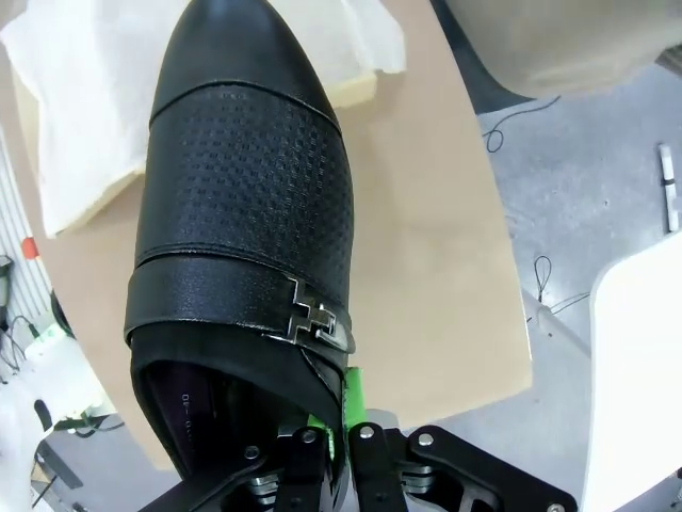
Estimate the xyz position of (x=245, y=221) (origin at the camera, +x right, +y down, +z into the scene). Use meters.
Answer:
(-0.022, -0.012, 0.098)

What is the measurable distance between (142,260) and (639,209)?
146.7 centimetres

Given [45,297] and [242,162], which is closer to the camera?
[242,162]

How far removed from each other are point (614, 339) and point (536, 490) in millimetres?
437

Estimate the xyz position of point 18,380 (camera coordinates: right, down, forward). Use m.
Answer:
(-0.519, 0.185, 0.478)

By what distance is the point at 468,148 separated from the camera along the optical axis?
0.363 m

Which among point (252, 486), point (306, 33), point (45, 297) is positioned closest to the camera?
point (252, 486)

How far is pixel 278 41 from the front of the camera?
0.115m

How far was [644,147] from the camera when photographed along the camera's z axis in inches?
38.16

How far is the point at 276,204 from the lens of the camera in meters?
0.103

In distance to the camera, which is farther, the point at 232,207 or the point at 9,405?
the point at 9,405

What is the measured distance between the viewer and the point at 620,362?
391mm

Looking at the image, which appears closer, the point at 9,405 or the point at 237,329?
the point at 237,329

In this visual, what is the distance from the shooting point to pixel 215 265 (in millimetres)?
93

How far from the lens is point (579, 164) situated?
1.056 meters

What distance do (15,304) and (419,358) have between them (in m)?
0.782

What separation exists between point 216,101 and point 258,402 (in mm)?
94

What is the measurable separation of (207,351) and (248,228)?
3.2cm

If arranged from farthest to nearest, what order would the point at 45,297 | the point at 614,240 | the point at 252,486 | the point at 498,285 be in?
the point at 614,240
the point at 45,297
the point at 498,285
the point at 252,486

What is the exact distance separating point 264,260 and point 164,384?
4.7cm

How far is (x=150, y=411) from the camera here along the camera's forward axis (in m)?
0.100

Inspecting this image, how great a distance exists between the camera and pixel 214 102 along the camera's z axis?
105mm

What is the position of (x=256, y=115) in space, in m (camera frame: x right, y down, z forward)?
(-0.022, -0.044, 0.106)
